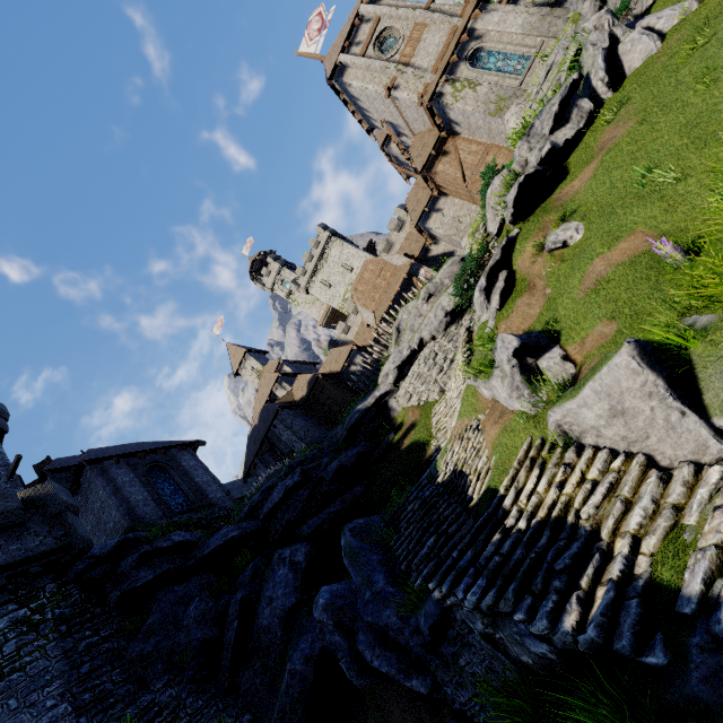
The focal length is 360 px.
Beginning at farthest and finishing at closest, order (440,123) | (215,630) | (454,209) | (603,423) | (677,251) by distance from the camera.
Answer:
(454,209) → (440,123) → (215,630) → (677,251) → (603,423)

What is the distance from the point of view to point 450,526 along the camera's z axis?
31.8ft

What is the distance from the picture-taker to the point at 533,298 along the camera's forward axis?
36.9ft

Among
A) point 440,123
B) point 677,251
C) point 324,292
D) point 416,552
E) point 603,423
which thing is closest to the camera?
point 603,423

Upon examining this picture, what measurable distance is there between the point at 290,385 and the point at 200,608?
23.0 m

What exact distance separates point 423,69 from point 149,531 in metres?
31.1

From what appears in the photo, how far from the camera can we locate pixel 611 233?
9.07m

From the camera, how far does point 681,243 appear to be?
7477 millimetres

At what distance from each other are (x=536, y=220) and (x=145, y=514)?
21.5 metres

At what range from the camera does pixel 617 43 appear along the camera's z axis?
12.0 metres

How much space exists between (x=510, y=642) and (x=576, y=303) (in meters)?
7.56

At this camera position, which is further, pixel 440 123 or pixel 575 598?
pixel 440 123

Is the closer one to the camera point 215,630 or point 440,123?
point 215,630

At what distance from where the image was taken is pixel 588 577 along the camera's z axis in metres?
5.11

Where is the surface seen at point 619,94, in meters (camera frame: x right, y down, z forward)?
(8.37, -8.67, 11.73)

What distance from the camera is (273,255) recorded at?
6719cm

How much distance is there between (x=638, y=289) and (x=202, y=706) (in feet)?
58.0

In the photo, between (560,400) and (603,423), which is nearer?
(603,423)

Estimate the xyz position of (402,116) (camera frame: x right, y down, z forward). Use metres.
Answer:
(3.13, -18.54, 27.41)

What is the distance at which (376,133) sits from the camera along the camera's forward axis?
121 feet

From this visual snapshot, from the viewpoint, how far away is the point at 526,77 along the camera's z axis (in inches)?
812

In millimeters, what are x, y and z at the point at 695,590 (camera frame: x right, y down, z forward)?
(3625, 2484, 3926)

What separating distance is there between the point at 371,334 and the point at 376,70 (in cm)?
2024
